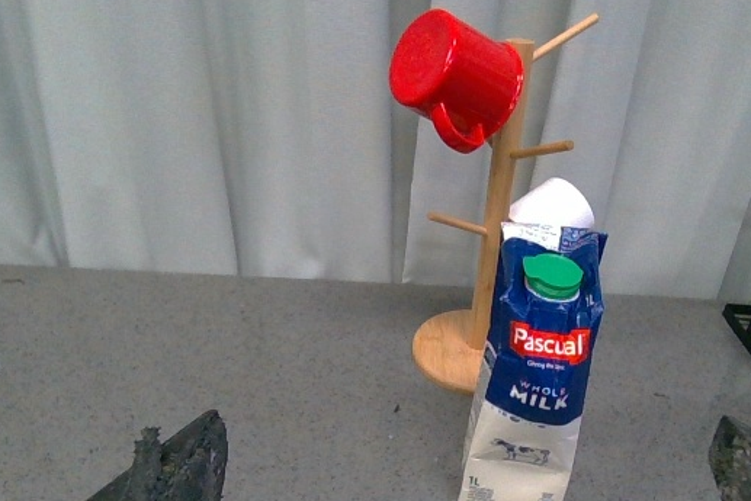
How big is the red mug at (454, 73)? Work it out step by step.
Physical size ≈ 9.1 cm
Opposite edges: (406, 31), (505, 118)
Size in pixels = sqrt((505 - 406)^2 + (118 - 31)^2) = 132 px
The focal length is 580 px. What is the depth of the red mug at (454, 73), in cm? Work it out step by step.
Depth = focal length * physical size / size in pixels = 580 * 9.1 / 132 = 40.0 cm
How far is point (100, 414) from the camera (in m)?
0.49
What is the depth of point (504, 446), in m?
0.38
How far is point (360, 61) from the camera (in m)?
0.56
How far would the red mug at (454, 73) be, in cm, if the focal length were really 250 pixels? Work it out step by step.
Depth = focal length * physical size / size in pixels = 250 * 9.1 / 132 = 17.2 cm
